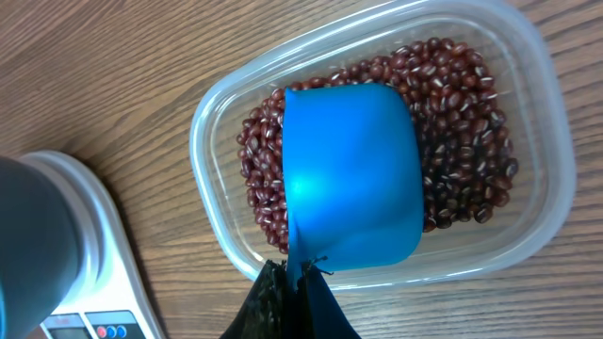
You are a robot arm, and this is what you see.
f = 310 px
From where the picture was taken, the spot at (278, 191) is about 0.168 meters away.
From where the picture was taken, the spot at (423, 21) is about 0.121 meters away.
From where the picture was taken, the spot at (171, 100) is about 0.244 meters away.
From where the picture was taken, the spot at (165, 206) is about 0.267 meters away.
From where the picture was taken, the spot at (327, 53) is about 0.136 meters away.
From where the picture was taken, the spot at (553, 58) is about 0.161 meters away.
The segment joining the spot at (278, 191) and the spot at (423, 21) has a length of 0.105 meters.
